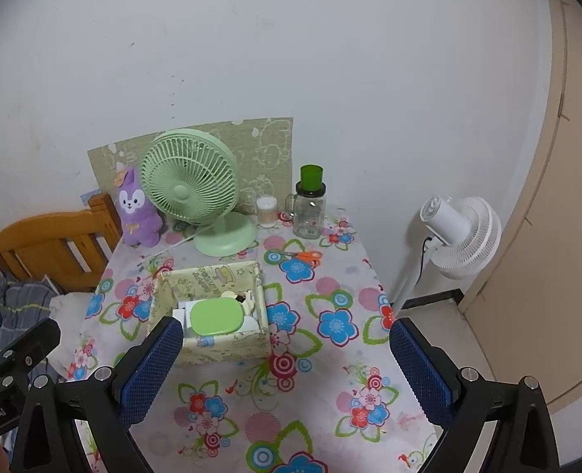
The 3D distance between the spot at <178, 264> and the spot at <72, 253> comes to 58.9 cm.
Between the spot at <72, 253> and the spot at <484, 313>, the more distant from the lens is the spot at <484, 313>.
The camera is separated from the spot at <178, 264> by 59.2 cm.
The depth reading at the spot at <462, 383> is 5.8 cm.
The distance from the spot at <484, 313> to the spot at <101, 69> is 189.3 cm.
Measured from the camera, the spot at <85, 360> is 36.0 cm away.
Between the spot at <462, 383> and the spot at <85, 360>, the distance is 61.7 cm.
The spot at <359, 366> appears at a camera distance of 39.8 cm.
